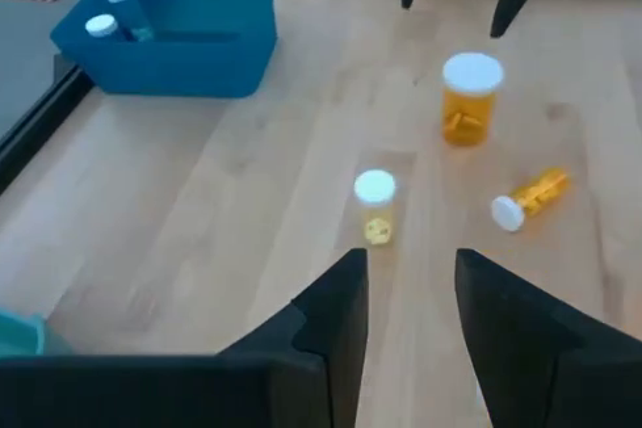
At full length, the pale orange medicine bottle seen at (471,72) measures close to 7.4 cm.
Measured across, the pale orange medicine bottle seen at (471,72) comes to 3.9 cm.
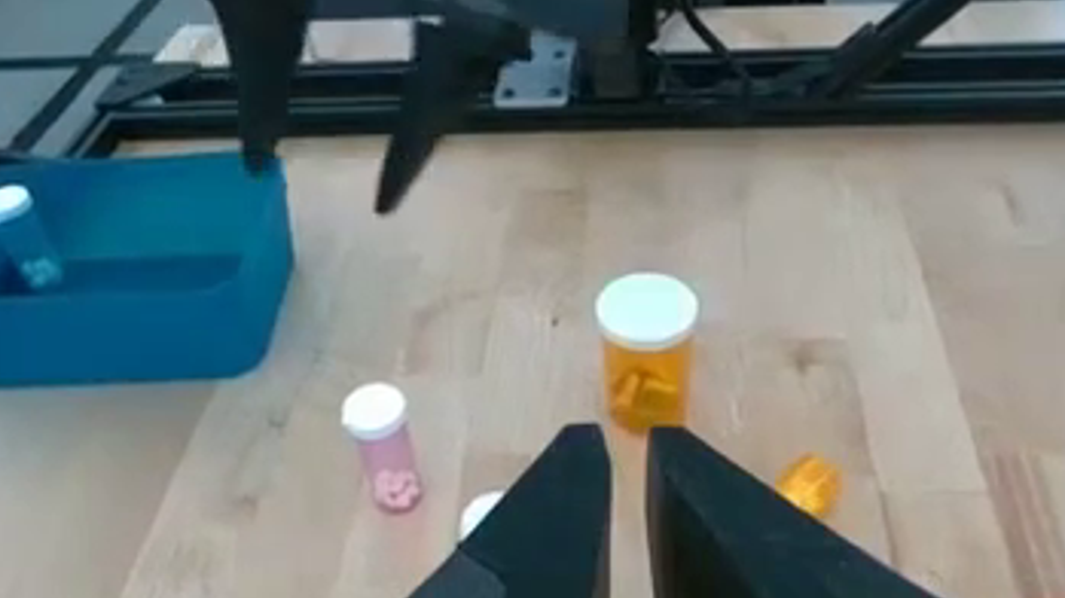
Measured across, the white cap seen at (648,306) comes to 4.5 cm.
